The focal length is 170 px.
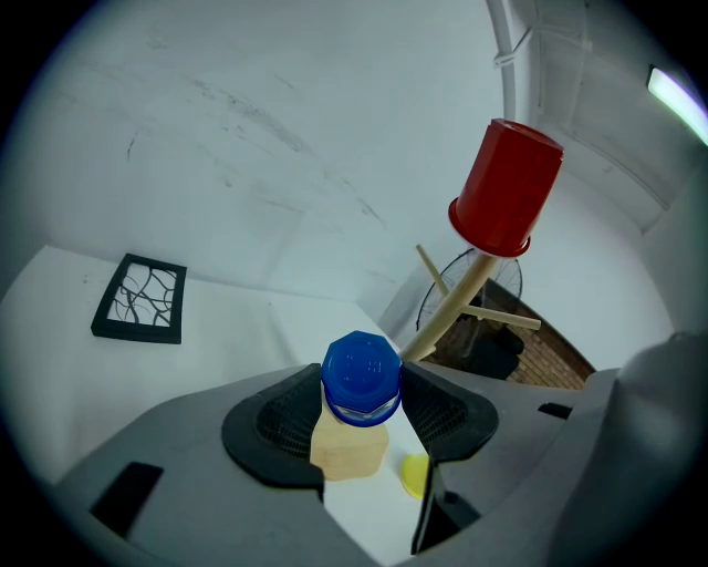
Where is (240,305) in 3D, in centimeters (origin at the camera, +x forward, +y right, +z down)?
(26.5, -21.2, 3.8)

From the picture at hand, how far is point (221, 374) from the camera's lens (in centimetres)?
15.1

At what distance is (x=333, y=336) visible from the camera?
37.1 centimetres

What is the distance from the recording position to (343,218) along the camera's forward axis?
382 millimetres

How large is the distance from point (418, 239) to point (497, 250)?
0.635 meters

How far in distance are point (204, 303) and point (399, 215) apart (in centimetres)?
54.6

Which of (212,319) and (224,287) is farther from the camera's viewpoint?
(224,287)

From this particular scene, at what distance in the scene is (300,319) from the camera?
34.8 cm

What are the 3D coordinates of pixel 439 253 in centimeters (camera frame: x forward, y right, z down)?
(96.7, 50.7, -19.3)

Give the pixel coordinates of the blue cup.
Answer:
[361, 374]

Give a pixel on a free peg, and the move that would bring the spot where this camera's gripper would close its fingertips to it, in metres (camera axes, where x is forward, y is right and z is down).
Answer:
[507, 319], offset (0.000, 0.115, -0.024)

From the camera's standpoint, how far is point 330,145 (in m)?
0.257

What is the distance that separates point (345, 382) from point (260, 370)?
17.9cm

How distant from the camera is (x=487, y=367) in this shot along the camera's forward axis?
3.877ft

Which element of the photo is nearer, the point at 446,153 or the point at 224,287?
the point at 224,287

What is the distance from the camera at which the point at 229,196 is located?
209 mm

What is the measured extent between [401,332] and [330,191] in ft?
4.570

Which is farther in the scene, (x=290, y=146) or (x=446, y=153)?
(x=446, y=153)

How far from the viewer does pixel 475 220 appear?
97 millimetres
